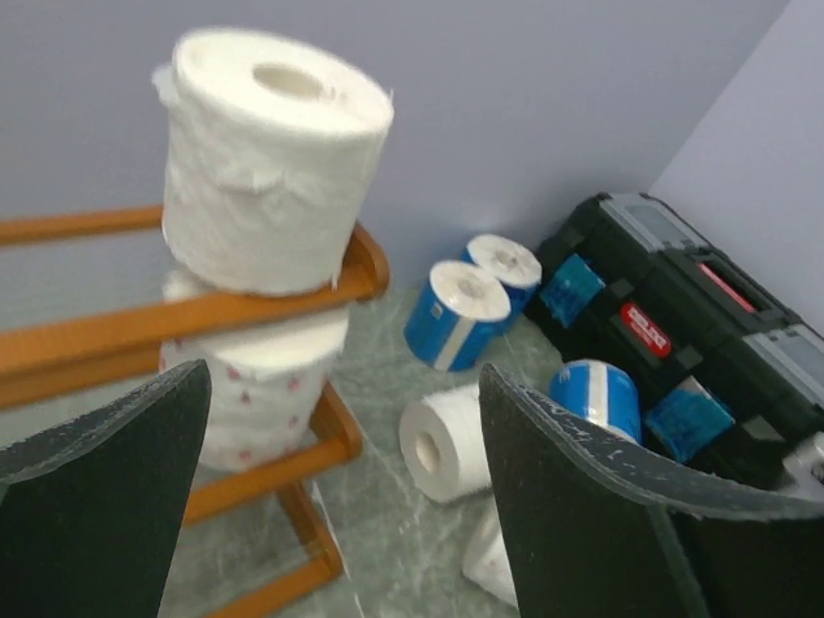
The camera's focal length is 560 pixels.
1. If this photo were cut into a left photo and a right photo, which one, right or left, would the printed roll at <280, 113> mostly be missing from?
Right
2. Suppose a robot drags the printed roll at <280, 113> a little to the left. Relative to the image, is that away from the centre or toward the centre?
Away from the centre
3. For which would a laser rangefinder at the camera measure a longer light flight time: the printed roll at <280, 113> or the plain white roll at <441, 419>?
The plain white roll
